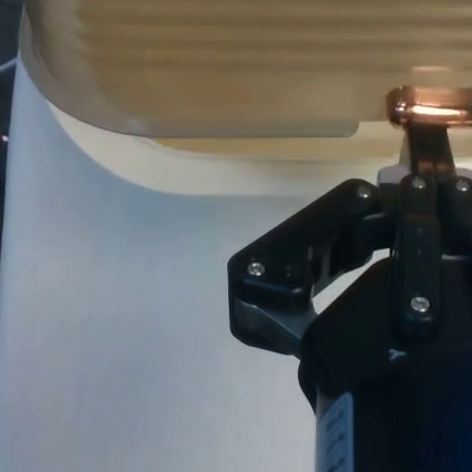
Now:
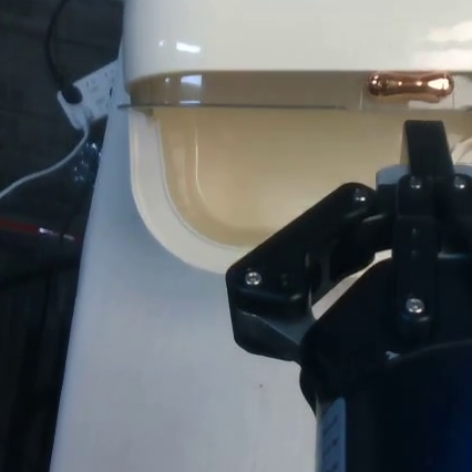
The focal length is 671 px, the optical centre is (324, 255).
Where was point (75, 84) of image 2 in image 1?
out of view
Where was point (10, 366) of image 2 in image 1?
out of view
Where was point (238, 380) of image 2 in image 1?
[216, 328]
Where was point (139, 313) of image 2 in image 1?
[84, 244]
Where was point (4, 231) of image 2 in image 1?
out of view
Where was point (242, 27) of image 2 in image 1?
out of view
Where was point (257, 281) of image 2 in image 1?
moved
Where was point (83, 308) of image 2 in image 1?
[12, 238]
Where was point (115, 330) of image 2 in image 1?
[56, 266]
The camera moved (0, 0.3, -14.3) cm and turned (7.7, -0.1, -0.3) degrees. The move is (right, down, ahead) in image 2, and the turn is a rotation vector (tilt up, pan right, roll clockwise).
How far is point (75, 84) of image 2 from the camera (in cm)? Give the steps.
In image 1: out of view, so can't triangulate
Depth by eye ≈ 135.9 cm
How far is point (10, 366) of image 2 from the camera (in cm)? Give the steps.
In image 1: out of view, so can't triangulate
Depth by eye ≈ 136.2 cm
